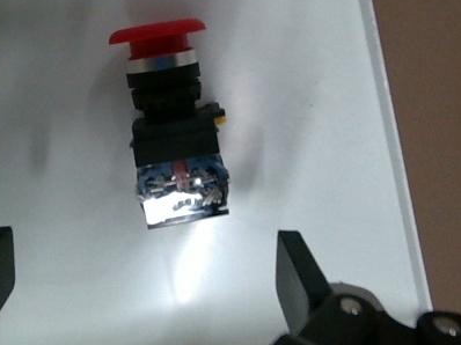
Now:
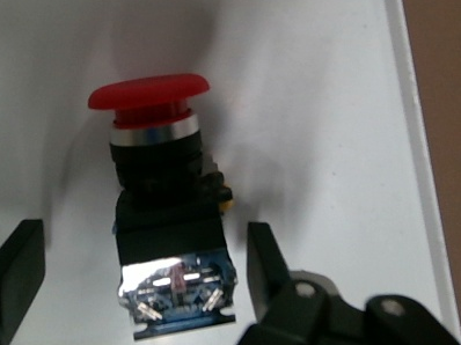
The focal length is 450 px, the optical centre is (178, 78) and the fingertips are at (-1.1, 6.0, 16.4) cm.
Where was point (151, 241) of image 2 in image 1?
[160, 148]
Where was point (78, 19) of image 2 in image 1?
out of view
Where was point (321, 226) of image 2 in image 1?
[301, 150]
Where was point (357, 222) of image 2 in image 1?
[331, 146]
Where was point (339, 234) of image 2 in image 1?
[317, 156]
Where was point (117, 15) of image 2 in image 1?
out of view
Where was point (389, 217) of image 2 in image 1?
[358, 141]
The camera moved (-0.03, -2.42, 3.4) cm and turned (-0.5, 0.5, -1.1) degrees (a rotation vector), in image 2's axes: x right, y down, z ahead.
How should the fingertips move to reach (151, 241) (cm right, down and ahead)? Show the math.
Same point in image 1: (160, 148)
Lens distortion: small
With the camera's turn undone = (160, 148) rotated by (0.5, -0.5, 1.1) degrees = (155, 144)
Parallax in y = 144 - 241 = -97 px
Pixels from centre = 144 - 78 = 66 px
Depth = (focal length * move down - pixels from centre * move ahead) / parallax = (450 * (-2.42) - 66 * 3.4) / (-97) = (-1089 - 224.4) / (-97) = -1313.4 / (-97) = 13.5 cm
Right of the camera = (x - centre x) * depth / focal length = (151 - 178) * 13.5 / 450 = -0.8 cm
Down from the camera = (y - centre y) * depth / focal length = (241 - 78) * 13.5 / 450 = 4.9 cm
Offset = (right, down, depth) - fingertips = (-0.8, 4.9, 13.5) - (-1.1, 6.0, 16.4) = (0.3, -1.1, -2.9) cm
Would closing now pinch that exact spot? maybe
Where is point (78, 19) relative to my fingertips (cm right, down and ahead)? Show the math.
Same point in image 1: out of view, so can't triangulate
Estimated depth: about 16.2 cm
Right of the camera = (x - centre x) * depth / focal length = (78 - 178) * 16.2 / 450 = -3.6 cm
Down from the camera = (y - centre y) * depth / focal length = (19 - 78) * 16.2 / 450 = -2.1 cm
Offset = (right, down, depth) - fingertips = (-3.6, -2.1, 16.2) - (-1.1, 6.0, 16.4) = (-2.5, -8.1, -0.2) cm
Would closing now pinch that exact spot? no
